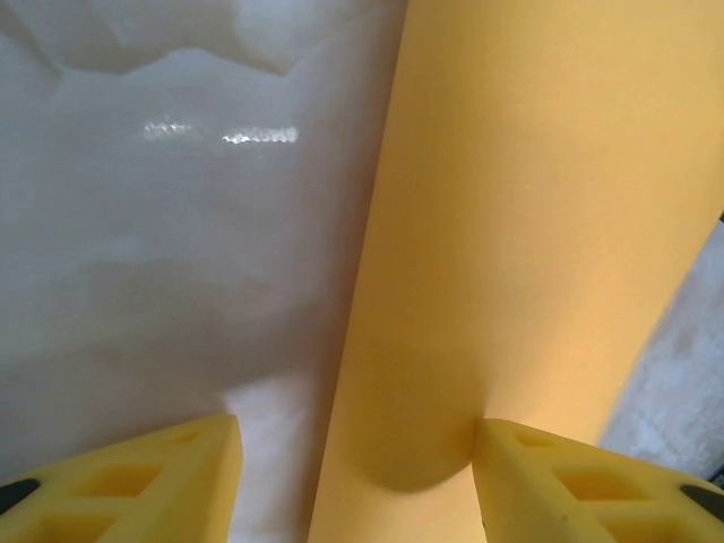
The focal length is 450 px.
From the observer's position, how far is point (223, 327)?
0.089 metres

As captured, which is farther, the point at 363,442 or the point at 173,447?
the point at 363,442

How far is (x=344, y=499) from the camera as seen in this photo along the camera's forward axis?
107 millimetres

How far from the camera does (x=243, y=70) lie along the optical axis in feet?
0.250

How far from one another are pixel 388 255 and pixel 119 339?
52 millimetres

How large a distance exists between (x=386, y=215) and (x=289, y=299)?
2.7 centimetres

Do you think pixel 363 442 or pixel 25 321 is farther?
pixel 363 442

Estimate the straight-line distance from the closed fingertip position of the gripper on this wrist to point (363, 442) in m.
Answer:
0.009

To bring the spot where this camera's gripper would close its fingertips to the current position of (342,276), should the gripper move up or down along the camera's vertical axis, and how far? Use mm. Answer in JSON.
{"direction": "up", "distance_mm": 34}

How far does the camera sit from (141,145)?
0.071 meters

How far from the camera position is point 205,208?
8.0 cm

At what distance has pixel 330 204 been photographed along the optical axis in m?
0.093

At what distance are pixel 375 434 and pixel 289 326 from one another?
0.031 metres

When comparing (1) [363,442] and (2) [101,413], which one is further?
(1) [363,442]

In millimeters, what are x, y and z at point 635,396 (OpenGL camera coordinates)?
(139, -60, -218)

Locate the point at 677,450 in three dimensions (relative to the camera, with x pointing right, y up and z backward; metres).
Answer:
(0.211, -0.115, -0.288)

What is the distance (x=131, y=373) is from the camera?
3.21 inches

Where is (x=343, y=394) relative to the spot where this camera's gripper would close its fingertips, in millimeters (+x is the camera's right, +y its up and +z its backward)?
(-3, 7, -8)

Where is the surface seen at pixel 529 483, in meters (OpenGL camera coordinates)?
(0.026, -0.031, -0.066)

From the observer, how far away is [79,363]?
0.076 metres

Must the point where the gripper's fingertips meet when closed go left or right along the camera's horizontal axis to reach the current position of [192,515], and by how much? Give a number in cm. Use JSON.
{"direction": "left", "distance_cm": 2.6}

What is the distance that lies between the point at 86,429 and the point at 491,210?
85mm

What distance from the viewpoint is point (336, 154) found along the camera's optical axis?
9.1 centimetres

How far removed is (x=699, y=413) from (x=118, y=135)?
0.363m
